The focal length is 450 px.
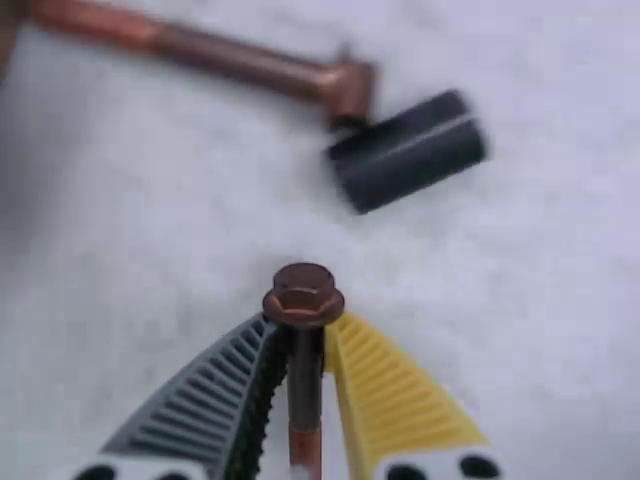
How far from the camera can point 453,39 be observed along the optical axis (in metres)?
0.116

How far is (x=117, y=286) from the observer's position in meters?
0.147

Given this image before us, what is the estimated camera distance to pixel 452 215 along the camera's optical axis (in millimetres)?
135

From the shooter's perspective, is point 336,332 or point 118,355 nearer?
point 336,332

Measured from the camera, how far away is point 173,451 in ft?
0.257

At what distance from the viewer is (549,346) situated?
0.504 feet

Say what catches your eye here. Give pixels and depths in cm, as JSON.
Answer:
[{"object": "copper bolt", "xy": [302, 296], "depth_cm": 11.8}, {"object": "black sleeve", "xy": [405, 165], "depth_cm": 11.9}]

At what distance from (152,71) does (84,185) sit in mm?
40

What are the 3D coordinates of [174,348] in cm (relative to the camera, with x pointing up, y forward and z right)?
(-3.7, 15.7, -5.0)

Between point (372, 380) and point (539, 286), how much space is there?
76 millimetres

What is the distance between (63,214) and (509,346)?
0.490ft

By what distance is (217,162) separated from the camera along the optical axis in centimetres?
12.9

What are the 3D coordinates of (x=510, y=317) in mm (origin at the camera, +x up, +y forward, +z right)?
(-25, 150, 63)

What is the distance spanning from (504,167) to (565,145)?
0.056 ft

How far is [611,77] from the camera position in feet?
0.390

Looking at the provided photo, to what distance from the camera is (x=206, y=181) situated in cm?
13.2
